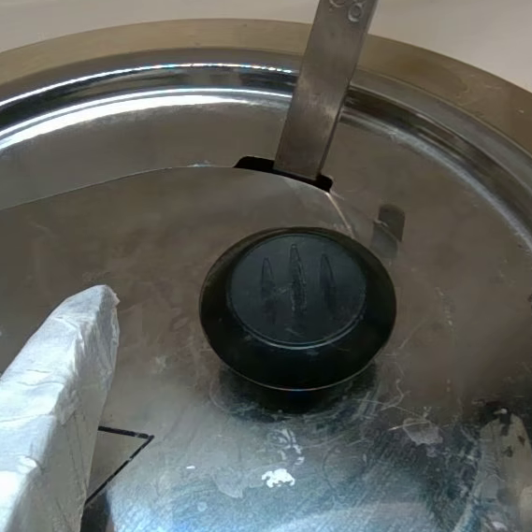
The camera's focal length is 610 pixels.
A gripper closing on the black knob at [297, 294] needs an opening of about 44 mm.
